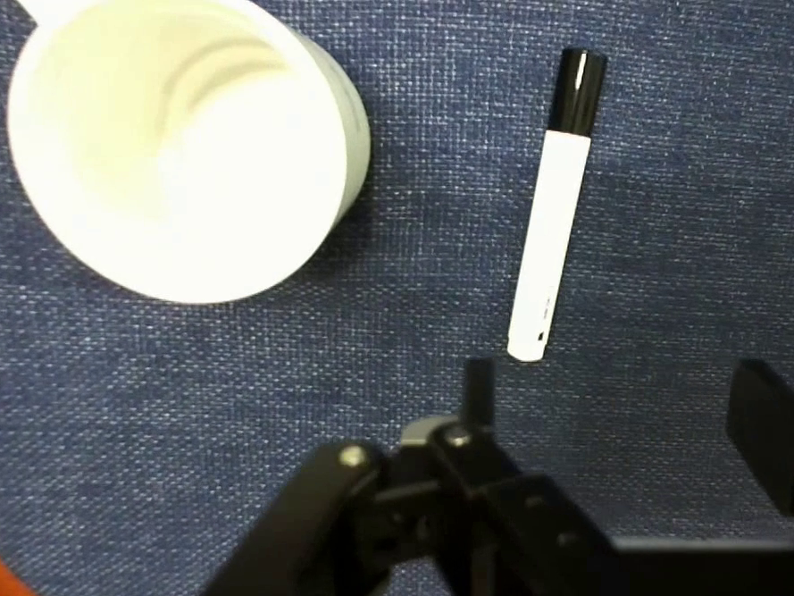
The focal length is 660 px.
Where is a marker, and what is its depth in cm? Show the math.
Position in the image: (583, 63)
Opposite edges: (521, 360), (586, 50)
Apparent size = √((586 - 521)² + (360 - 50)²) = 317 px
Physical size ≈ 14.7 cm
Depth = focal length · physical size / apparent size = 660 · 14.7 / 317 = 30.6 cm
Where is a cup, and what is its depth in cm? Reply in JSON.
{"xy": [187, 117], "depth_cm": 26.5}
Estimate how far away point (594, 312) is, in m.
0.329
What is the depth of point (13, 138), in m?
0.177
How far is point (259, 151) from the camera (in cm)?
27.6
